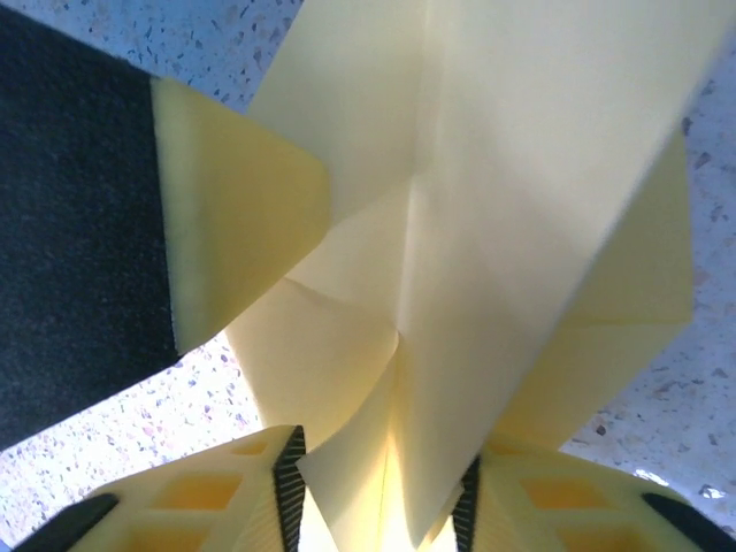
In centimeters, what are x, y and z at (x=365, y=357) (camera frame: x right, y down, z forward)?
(-0.1, 2.0, 11.6)

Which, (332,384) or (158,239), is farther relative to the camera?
(332,384)

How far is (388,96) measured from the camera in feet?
0.34

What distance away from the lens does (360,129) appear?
0.11 meters

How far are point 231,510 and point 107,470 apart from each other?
0.15 metres

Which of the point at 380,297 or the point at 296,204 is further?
the point at 380,297

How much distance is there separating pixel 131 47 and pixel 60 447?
0.16 metres

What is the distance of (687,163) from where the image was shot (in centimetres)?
8.5

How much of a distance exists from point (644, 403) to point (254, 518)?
8.2 cm

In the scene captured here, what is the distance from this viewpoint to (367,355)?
11.6 centimetres

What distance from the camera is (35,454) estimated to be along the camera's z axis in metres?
0.19

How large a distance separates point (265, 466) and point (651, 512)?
54mm

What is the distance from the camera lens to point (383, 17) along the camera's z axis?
102 mm

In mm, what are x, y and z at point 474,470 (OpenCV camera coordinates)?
(17, 31, 72)

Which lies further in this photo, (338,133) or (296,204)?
(338,133)

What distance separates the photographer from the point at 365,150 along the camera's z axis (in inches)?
4.26

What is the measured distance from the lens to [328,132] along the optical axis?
110mm
